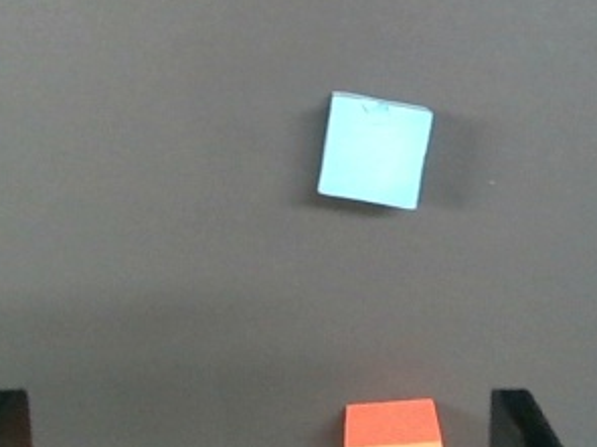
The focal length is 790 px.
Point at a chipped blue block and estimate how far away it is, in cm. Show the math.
Pixel: (375, 148)
Opposite edges: (325, 142), (423, 159)
Apparent size = sqrt((423 - 325)^2 + (159 - 142)^2) = 99 px
True size: about 6.1 cm
Distance from the camera = focal length * true size / apparent size = 790 * 6.1 / 99 = 48.7 cm
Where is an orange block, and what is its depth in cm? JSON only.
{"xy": [393, 435], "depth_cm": 50.0}
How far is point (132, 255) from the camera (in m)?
0.546
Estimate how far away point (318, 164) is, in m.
0.529
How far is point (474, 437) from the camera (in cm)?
54.3
